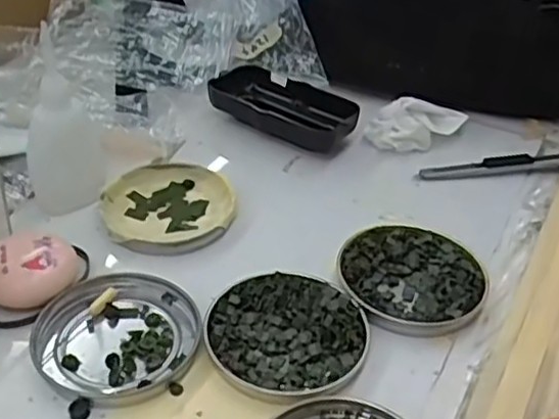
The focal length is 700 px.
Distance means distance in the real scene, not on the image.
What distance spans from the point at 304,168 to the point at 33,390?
232 millimetres

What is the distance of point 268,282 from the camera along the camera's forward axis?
36.8 centimetres

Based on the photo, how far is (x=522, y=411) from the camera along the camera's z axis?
32.1cm

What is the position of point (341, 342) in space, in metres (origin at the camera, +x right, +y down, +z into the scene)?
(0.030, 0.065, 0.341)

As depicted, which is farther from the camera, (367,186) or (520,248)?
(367,186)

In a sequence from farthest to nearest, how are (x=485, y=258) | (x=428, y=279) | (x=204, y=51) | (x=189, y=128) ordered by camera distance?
(x=204, y=51) → (x=189, y=128) → (x=485, y=258) → (x=428, y=279)

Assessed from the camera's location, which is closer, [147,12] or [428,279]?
[428,279]

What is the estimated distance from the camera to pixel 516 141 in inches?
20.50

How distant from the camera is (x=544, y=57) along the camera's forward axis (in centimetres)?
52.4

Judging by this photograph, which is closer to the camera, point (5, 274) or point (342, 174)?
point (5, 274)

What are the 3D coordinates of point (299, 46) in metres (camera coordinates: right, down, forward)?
(0.016, -0.132, 0.568)

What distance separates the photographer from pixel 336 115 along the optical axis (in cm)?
50.6

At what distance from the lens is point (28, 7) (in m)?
0.57

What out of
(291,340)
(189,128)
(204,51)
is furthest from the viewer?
(204,51)

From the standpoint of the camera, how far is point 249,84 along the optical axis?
0.54 metres

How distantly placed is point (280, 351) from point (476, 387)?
0.308 feet

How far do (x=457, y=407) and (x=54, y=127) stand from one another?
0.858 feet

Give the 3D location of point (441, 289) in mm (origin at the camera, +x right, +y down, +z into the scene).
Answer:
(86, 42, 374)

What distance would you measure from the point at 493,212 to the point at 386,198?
0.217 feet

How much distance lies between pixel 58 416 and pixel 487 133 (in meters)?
0.36

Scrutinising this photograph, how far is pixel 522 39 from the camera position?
506mm

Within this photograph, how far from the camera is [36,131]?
397 mm
